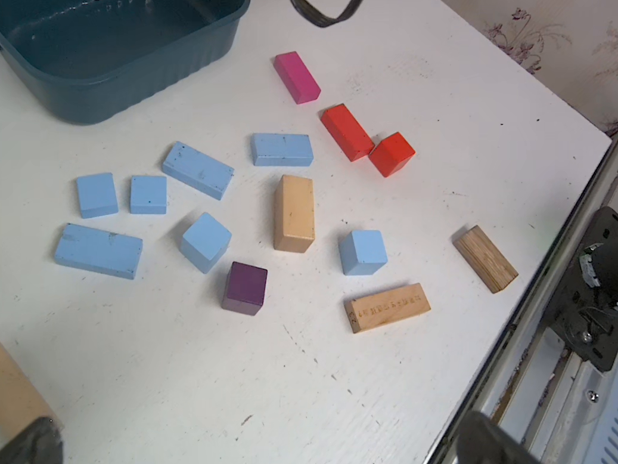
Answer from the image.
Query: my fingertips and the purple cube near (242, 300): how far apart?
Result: About 8.5 in from the purple cube near (242, 300).
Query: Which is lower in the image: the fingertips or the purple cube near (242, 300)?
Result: In the image, the fingertips appear lower than the purple cube near (242, 300).
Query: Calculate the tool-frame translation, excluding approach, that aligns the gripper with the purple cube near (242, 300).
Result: Go 0.6 in to the left and 4.4 in down.
